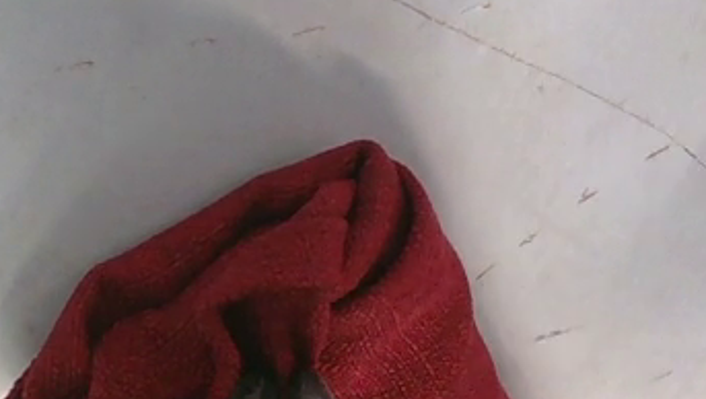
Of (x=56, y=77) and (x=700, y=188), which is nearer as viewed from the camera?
(x=56, y=77)

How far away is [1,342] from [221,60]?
0.05 meters

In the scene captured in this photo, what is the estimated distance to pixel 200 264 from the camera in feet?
0.44

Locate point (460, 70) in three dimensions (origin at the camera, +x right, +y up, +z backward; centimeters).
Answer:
(1.7, 2.1, -15.1)

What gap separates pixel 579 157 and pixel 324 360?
6.9 cm

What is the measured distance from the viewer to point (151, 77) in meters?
0.12

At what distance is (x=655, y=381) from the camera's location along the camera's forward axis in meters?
0.25

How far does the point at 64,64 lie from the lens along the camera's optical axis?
11.4 centimetres

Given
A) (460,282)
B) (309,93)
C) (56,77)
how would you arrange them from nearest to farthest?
(56,77)
(309,93)
(460,282)

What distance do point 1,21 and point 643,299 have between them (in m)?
0.17

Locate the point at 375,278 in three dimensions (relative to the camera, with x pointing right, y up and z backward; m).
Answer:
(0.004, -0.014, -0.150)

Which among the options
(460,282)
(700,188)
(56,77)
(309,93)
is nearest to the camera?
(56,77)

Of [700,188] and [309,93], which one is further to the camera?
[700,188]

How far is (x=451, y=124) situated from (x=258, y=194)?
39 millimetres

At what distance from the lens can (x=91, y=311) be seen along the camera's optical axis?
0.13 m

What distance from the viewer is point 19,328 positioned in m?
0.13

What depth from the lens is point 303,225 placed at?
0.445 ft

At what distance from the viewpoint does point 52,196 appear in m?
0.12

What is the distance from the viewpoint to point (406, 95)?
14.8cm

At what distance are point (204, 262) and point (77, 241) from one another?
19mm

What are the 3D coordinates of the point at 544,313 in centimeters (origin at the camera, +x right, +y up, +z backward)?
(4.3, -2.6, -20.2)

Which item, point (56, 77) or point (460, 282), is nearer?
point (56, 77)
